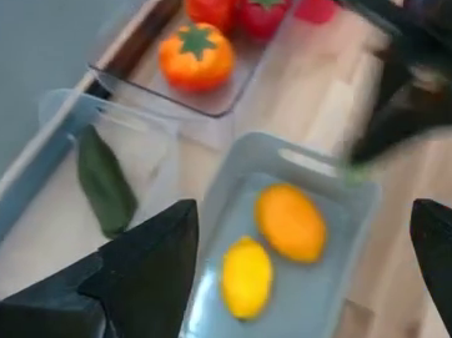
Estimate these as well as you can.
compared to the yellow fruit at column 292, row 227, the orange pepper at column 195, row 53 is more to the left in this shot.
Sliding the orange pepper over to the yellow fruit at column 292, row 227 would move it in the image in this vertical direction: down.
